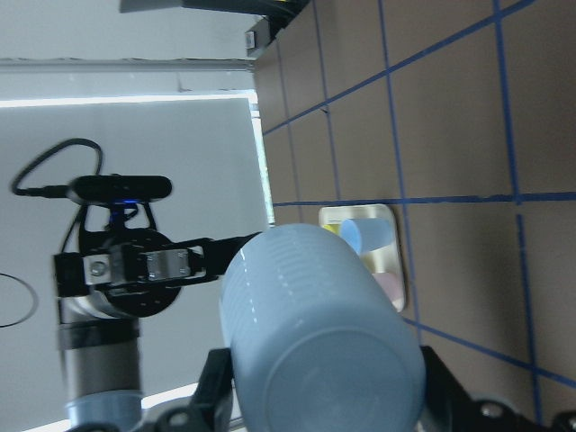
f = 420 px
Pixel [191, 59] — depth? Report lengths in m. Use a full sentence. -> Along the camera's viewing axis, pixel [191, 59] is 1.348 m out.
How far off is pixel [483, 389] from whoever took this picture? Report lengths in m. Use a full sentence. -> Pixel [483, 389] has a depth from the camera of 0.662 m.
Given pixel [489, 190] and pixel [562, 285], return the one closer to the camera. Use a full sentence. -> Of pixel [562, 285] and pixel [489, 190], the one nearer the lens is pixel [562, 285].
Does the camera see pixel [112, 404] at a greater distance than pixel [541, 97]? Write 1 for yes and 0 for no. -> 0
